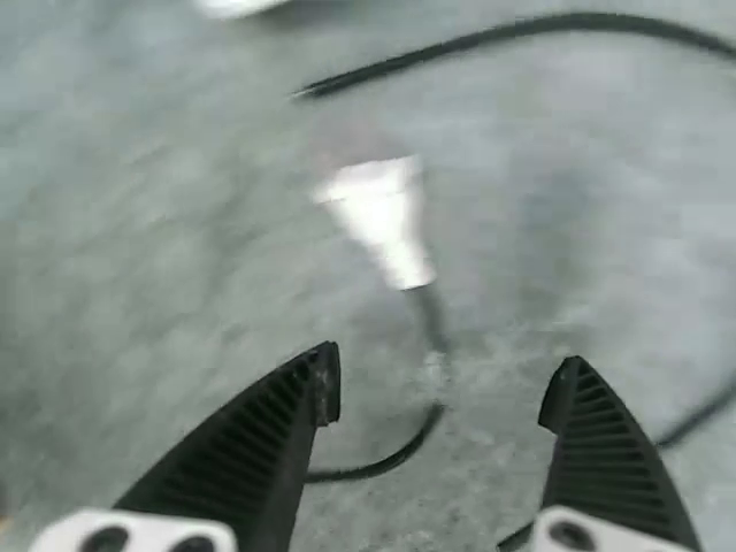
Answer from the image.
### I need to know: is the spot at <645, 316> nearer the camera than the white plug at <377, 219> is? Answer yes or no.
No

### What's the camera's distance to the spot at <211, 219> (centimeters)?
The spot at <211, 219> sits about 15.1 centimeters away.

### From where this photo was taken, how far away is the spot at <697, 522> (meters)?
Around 0.240 meters.

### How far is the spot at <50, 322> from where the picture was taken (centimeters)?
Depth: 15.6 centimeters.

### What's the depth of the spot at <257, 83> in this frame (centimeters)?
Depth: 13.9 centimeters.

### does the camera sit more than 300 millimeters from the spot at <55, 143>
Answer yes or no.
No

